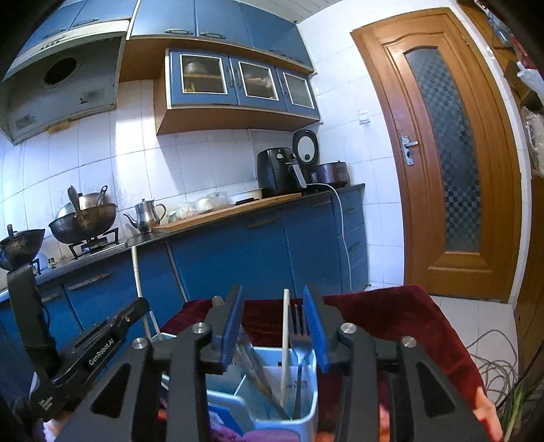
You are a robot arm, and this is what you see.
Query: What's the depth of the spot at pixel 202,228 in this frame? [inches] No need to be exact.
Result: It's 26 inches away.
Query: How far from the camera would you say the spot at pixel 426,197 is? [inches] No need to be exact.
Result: Around 39 inches.
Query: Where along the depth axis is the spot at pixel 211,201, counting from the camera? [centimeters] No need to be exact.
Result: About 97 centimeters.
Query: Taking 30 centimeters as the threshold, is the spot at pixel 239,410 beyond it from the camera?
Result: No.
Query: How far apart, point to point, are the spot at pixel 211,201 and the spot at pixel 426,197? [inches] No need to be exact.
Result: Around 48 inches, point to point.
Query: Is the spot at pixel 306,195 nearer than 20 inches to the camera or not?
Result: No.
